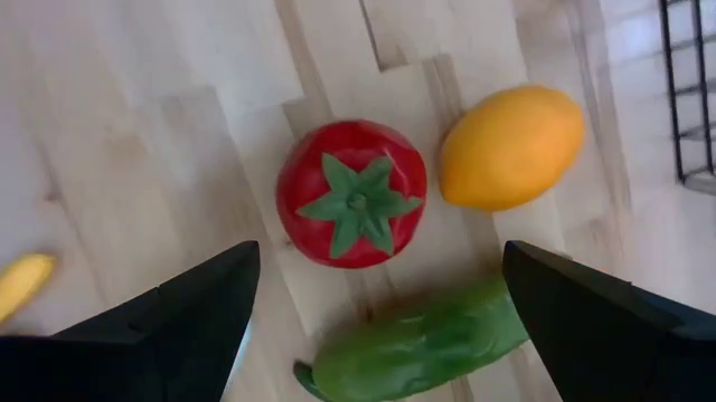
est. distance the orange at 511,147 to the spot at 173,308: 15.3 cm
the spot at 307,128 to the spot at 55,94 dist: 12.3 cm
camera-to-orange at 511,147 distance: 16.8 cm
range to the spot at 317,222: 14.7 cm
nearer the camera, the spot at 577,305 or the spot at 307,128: the spot at 577,305
